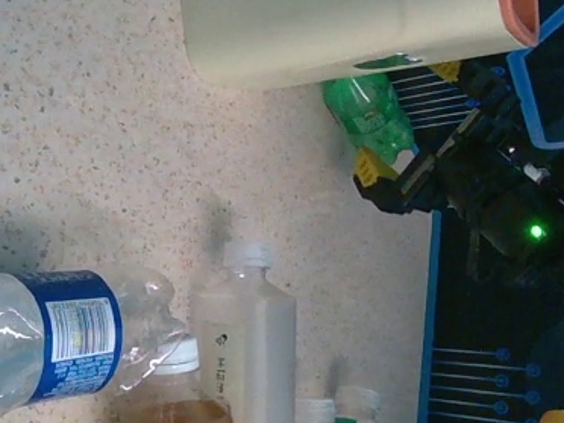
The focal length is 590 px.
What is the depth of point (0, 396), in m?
0.22
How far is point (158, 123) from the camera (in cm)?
37.5
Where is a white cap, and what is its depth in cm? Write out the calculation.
Pixel: (244, 253)
Endpoints: (223, 252), (272, 254)
Span in the image = sqrt((272 - 223)^2 + (254 - 252)^2) = 49 px
Actual span ≈ 3.2 cm
Distance = focal length * actual span / span in the image = 590 * 3.2 / 49 = 38.5 cm
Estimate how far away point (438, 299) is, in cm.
90.5
